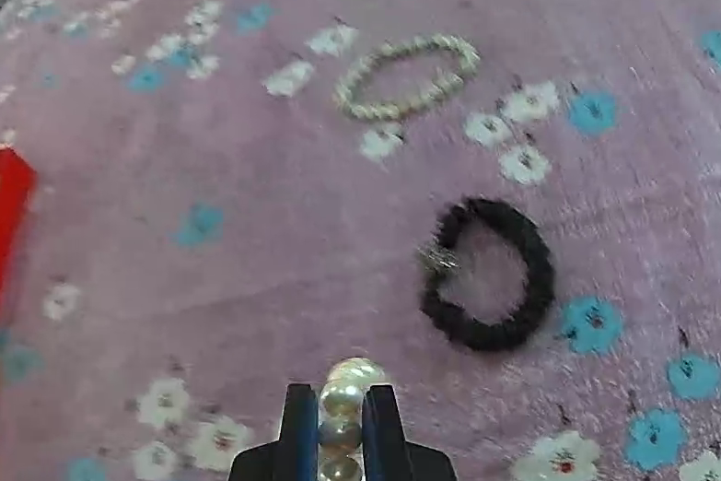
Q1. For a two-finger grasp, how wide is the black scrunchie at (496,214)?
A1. Approx. 1.9 inches.

